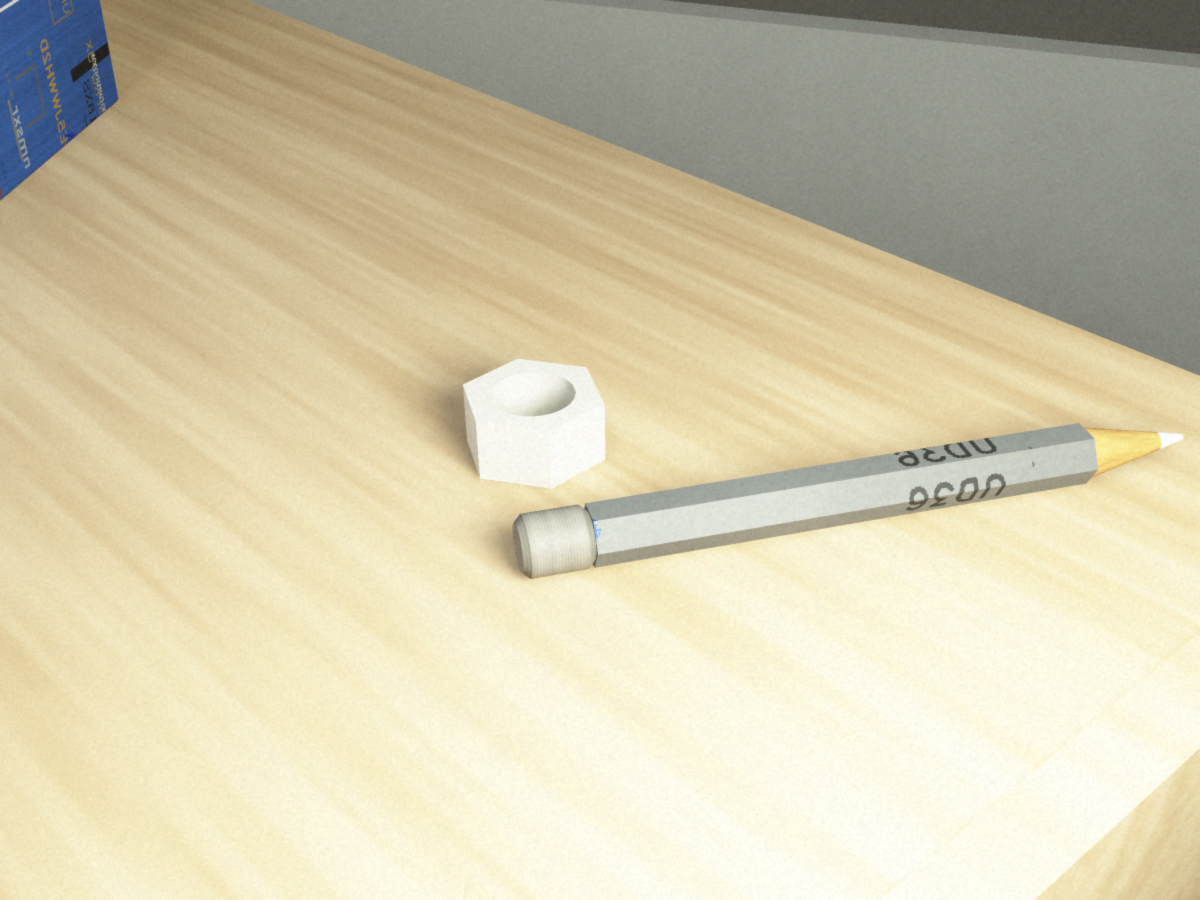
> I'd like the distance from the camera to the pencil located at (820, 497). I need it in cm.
Around 21.6 centimeters.
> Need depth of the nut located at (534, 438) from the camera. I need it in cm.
Around 22.7 centimeters.
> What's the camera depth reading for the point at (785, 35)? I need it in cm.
Around 80.0 centimeters.
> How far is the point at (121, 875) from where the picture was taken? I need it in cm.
Around 17.0 centimeters.
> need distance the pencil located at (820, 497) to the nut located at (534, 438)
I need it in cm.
Around 4.2 centimeters.
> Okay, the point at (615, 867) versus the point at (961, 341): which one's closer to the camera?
The point at (615, 867).
